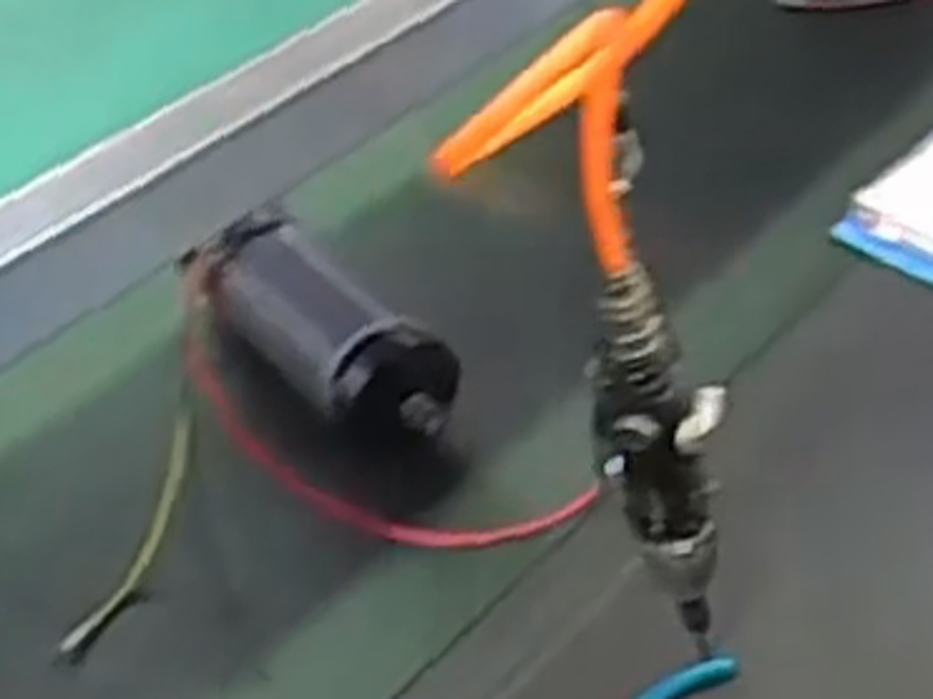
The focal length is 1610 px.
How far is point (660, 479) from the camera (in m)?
0.74
